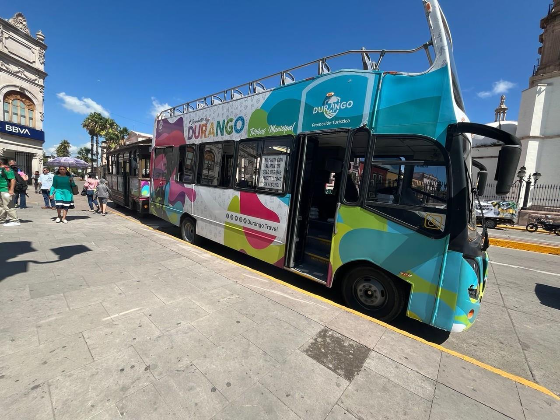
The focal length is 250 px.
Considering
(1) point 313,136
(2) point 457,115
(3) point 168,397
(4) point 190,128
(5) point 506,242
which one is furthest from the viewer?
(5) point 506,242

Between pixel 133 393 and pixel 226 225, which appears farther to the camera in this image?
pixel 226 225

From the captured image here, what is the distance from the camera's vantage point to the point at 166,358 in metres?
2.46

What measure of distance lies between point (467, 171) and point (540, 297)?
4.30 metres

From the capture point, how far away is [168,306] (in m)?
3.44

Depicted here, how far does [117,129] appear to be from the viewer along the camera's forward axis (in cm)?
3916

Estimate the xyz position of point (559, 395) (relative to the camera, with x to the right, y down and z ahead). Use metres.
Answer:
(2.83, 1.88, 2.52)

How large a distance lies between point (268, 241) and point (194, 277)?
150 centimetres

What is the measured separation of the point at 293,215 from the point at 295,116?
5.66 ft

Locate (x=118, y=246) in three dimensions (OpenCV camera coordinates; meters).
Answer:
(-3.91, 0.87, 6.03)

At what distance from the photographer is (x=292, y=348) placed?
9.08 ft

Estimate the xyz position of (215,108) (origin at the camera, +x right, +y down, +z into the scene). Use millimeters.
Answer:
(-1582, -2483, 6102)

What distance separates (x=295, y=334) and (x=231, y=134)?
14.2 ft

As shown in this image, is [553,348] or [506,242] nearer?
[553,348]

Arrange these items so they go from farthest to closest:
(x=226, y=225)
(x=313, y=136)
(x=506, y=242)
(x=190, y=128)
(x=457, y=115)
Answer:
(x=506, y=242) → (x=190, y=128) → (x=226, y=225) → (x=313, y=136) → (x=457, y=115)

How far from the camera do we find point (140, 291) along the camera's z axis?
3.81 meters

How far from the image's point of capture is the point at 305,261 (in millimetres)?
4789

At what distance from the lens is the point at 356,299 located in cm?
376

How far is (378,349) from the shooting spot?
287 centimetres

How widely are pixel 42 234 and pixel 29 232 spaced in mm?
456

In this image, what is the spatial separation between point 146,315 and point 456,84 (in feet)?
16.6

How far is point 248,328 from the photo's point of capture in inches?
121

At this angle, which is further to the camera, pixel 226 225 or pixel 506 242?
pixel 506 242
